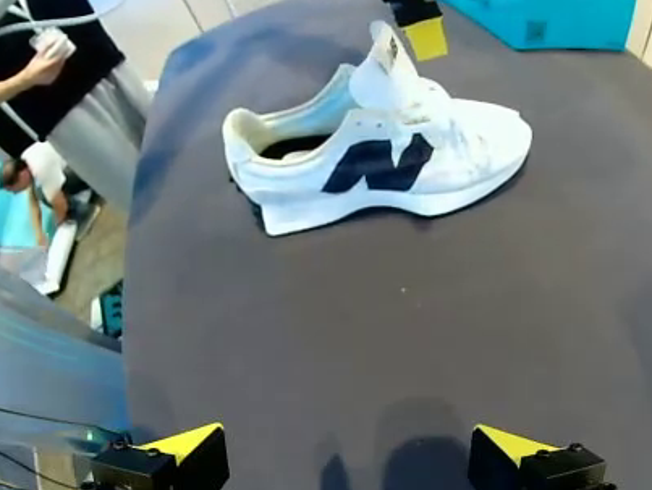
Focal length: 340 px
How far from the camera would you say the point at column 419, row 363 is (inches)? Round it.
10 in

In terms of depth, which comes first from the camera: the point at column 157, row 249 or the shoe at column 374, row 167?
the shoe at column 374, row 167

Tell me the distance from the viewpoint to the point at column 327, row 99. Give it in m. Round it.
0.29 m

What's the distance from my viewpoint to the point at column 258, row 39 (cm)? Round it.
64 cm

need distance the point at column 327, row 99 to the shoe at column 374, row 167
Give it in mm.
81 mm

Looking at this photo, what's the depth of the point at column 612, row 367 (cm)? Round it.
20 cm

